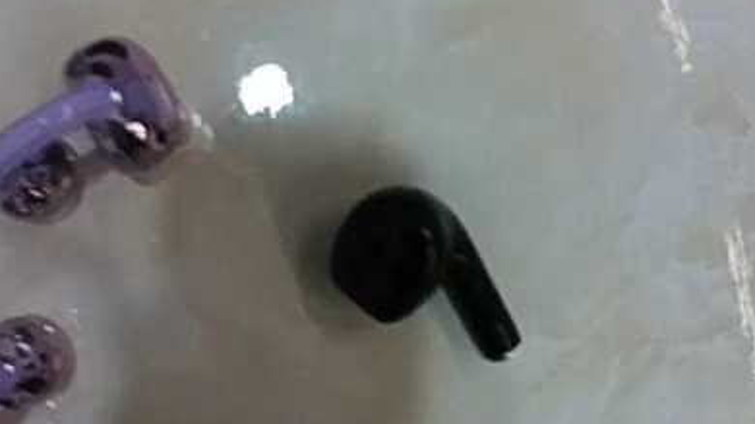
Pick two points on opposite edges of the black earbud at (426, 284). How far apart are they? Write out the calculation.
True span ≈ 1.7 cm
Opposite edges: (389, 322), (471, 240)
Span in pixels = √((471 - 389)² + (322 - 240)²) = 116 px
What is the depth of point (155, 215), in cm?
8.8
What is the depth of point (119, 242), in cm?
8.7
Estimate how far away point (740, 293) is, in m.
0.106
